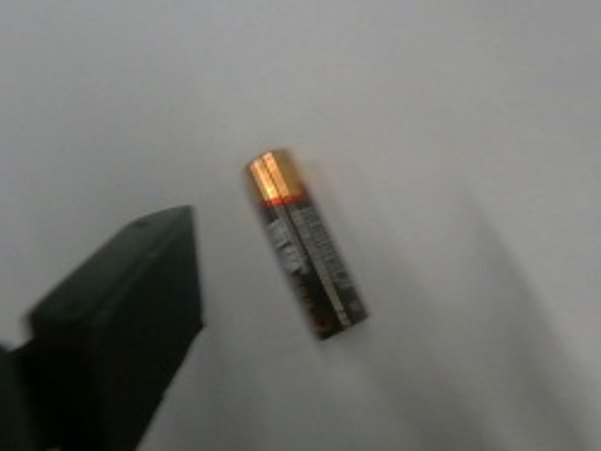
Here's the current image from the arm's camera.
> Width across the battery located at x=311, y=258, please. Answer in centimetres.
1.4 cm
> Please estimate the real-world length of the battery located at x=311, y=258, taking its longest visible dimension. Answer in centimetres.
4.9 cm
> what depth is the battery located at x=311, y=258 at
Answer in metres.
0.126 m
